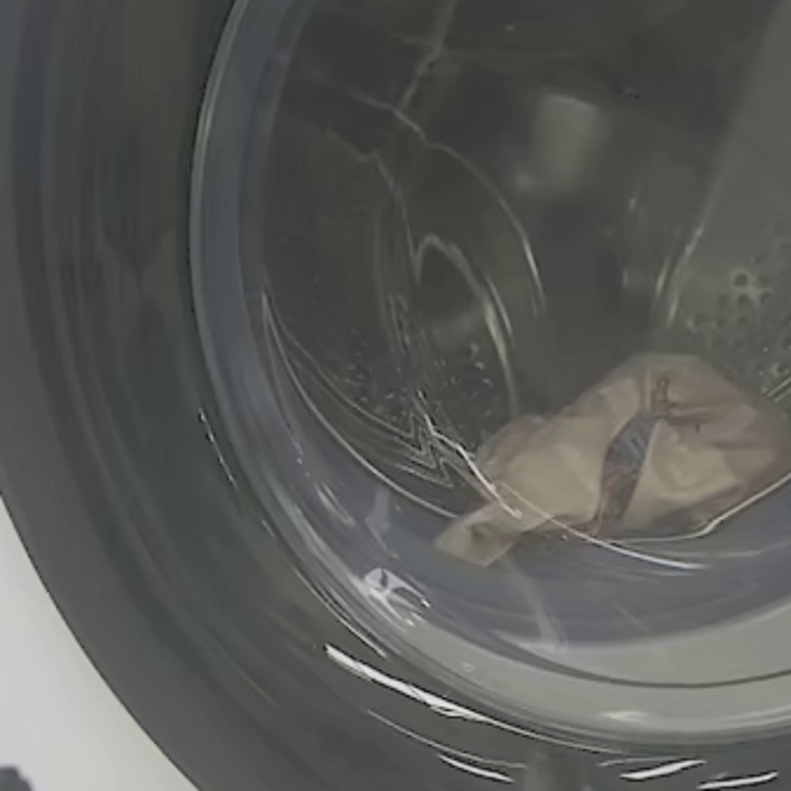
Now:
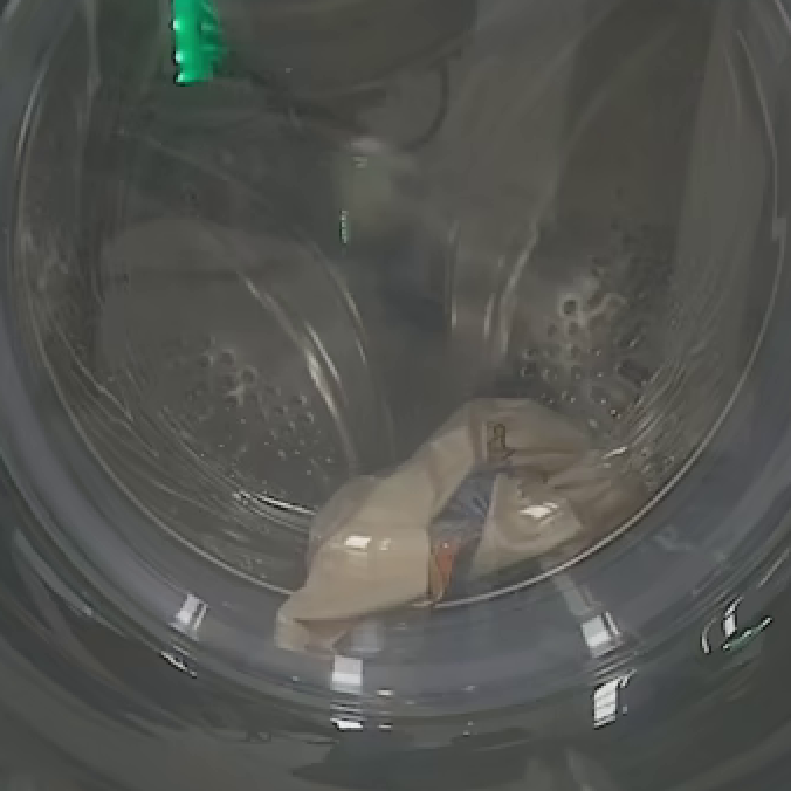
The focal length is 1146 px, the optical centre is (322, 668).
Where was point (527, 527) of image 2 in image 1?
[683, 478]
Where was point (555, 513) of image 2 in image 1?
[711, 467]
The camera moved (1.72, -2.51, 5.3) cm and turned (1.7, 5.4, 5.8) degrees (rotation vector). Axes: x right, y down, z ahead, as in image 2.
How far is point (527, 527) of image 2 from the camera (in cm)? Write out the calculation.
Same point in image 1: (683, 478)
Lens distortion: small
Corrected for the turn = (683, 478) rotated by (-1.7, -5.4, -5.8) degrees = (548, 488)
Parallax in y = 488 − 527 = -39 px
Pixels from centre = 488 − 668 = -180 px
Depth = (focal length × move down − pixels from centre × move ahead) / parallax = (1146 × (-2.51) − (-180) × 5.3) / (-39) = (-2876.46 − (-954)) / (-39) = -1922.46 / (-39) = 49.3 cm
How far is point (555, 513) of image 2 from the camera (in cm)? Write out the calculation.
Same point in image 1: (711, 467)
Lens distortion: small
Corrected for the turn = (711, 467) rotated by (-1.7, -5.4, -5.8) degrees = (573, 475)
Parallax in y = 475 − 513 = -38 px
Pixels from centre = 475 − 668 = -193 px
Depth = (focal length × move down − pixels from centre × move ahead) / parallax = (1146 × (-2.51) − (-193) × 5.3) / (-38) = (-2876.46 − (-1022.9)) / (-38) = -1853.56 / (-38) = 48.8 cm
